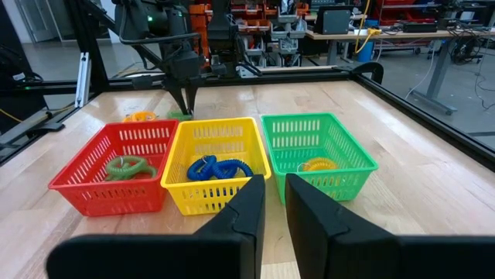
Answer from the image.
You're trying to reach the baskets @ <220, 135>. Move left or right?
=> left
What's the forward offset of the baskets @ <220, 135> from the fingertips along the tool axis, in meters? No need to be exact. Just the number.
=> 0.26
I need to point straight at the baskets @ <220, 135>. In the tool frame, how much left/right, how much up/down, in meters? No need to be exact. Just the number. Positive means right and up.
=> (-0.05, -0.07)
